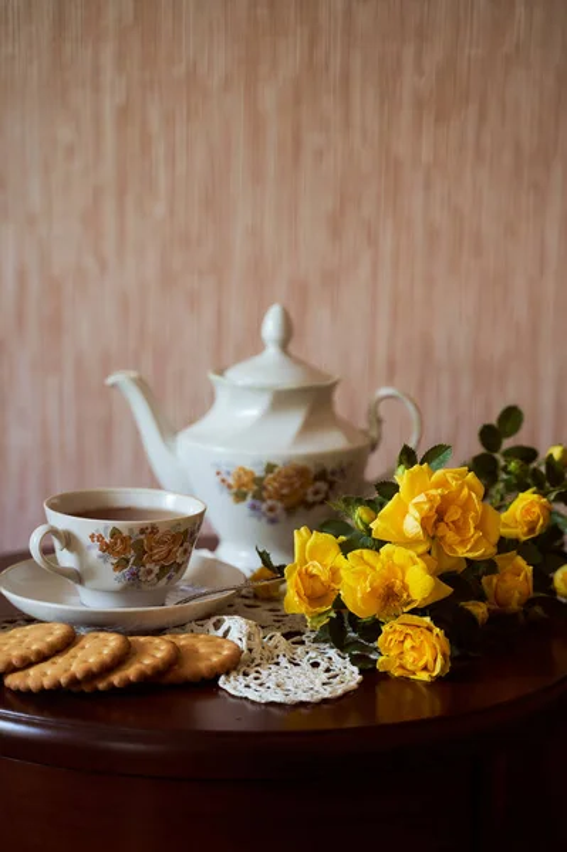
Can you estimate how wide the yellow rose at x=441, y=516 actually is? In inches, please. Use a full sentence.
The true width of the yellow rose at x=441, y=516 is 2.8 in.

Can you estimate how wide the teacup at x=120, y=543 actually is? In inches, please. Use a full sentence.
The true width of the teacup at x=120, y=543 is 3.0 in.

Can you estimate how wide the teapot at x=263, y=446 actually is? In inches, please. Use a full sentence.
The true width of the teapot at x=263, y=446 is 7.8 in.

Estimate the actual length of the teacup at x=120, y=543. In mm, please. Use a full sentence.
The longest measurement of the teacup at x=120, y=543 is around 106 mm.

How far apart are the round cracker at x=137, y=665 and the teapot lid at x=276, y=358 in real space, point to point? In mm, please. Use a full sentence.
Taking depth into account, the round cracker at x=137, y=665 and the teapot lid at x=276, y=358 are 336 mm apart.

